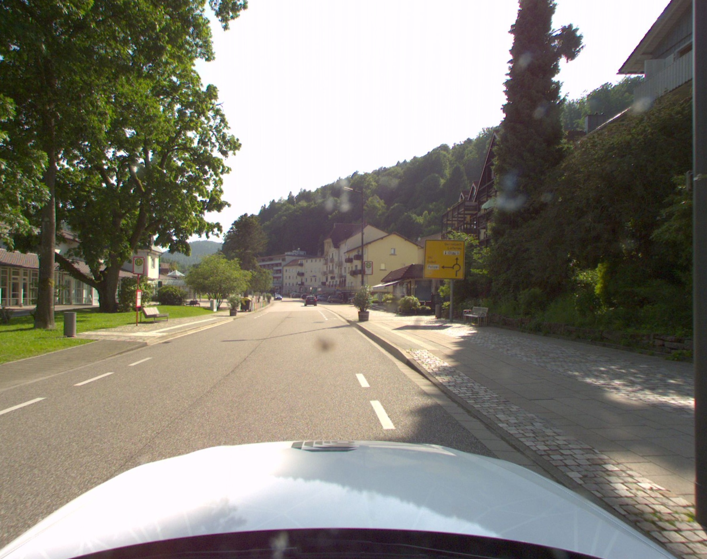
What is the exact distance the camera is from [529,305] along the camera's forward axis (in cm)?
1604

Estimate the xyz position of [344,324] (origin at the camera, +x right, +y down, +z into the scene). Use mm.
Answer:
(-587, 2334, 19940)

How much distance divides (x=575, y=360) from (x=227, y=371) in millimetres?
7445

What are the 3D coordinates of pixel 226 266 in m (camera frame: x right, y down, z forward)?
(-14.17, -1.38, 41.53)

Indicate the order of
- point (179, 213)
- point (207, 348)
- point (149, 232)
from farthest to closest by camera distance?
1. point (149, 232)
2. point (179, 213)
3. point (207, 348)

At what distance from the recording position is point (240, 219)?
242 feet

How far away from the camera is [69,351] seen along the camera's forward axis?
959 cm

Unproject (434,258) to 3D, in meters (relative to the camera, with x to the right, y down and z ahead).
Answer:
(4.02, -1.04, 20.37)

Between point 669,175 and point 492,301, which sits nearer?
point 669,175

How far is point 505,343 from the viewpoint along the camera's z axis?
11222 mm

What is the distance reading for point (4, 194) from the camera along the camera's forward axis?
7.52m

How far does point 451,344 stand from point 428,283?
107 feet

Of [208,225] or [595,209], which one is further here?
[208,225]

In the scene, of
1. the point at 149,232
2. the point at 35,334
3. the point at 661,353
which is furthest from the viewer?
the point at 149,232

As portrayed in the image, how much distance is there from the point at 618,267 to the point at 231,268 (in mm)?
34394

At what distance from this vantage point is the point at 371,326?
17.2 meters

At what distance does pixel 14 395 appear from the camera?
18.4 feet

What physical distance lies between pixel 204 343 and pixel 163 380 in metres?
5.79

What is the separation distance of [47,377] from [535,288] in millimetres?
15974

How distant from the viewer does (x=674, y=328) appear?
970 centimetres

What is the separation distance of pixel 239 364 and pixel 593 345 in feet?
30.4

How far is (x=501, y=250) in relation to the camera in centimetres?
2003
